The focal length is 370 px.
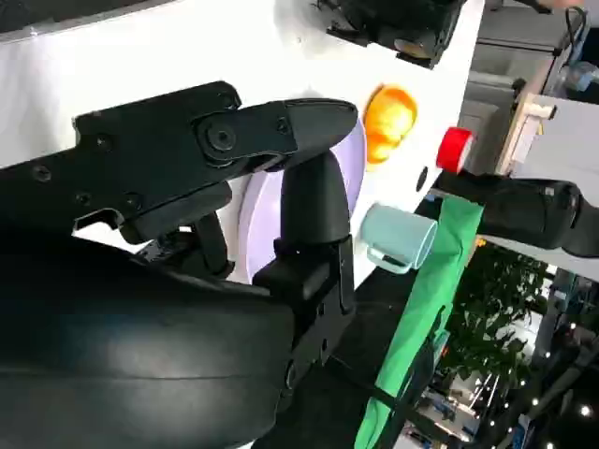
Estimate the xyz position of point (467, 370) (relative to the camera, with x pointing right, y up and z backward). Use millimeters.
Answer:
(2033, -1738, -4411)

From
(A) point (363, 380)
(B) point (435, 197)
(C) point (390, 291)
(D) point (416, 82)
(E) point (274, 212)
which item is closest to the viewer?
(E) point (274, 212)

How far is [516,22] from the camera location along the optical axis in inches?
100.59

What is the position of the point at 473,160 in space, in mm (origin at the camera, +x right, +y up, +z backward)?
(1084, 423, -2283)

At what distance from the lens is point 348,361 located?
877mm

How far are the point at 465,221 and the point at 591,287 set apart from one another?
493.0cm

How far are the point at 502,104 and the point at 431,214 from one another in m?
1.386

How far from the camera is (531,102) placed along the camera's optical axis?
208.2 cm

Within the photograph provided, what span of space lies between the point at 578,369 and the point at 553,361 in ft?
0.962

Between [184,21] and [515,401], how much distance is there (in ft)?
20.771

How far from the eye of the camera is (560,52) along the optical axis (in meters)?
2.364

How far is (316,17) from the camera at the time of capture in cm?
28.8

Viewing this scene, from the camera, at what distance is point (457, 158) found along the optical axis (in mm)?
796

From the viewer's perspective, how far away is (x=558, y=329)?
194.38 inches

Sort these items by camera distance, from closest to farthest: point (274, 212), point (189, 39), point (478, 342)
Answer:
1. point (189, 39)
2. point (274, 212)
3. point (478, 342)

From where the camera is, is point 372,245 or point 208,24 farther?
point 372,245

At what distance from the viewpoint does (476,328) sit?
445.6 cm

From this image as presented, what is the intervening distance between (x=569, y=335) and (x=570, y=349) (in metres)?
0.191

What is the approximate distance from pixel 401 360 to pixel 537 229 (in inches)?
34.11

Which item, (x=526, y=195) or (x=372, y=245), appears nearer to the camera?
(x=372, y=245)

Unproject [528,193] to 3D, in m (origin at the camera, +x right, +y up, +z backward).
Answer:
(0.887, 0.135, -1.411)

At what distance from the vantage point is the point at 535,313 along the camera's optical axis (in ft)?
14.837

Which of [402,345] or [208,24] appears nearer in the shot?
[208,24]
